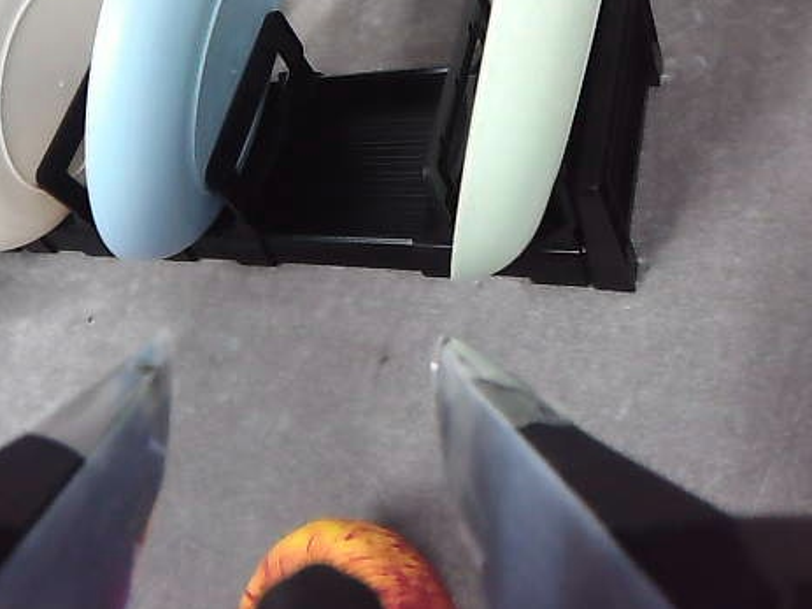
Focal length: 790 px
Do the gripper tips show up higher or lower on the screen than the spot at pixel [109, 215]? Lower
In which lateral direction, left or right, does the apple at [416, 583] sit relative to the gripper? Right
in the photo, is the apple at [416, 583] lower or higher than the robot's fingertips Lower
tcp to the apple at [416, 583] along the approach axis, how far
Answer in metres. Roughly 0.084m
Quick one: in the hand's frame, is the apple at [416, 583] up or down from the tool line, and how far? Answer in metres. Down: 0.138m
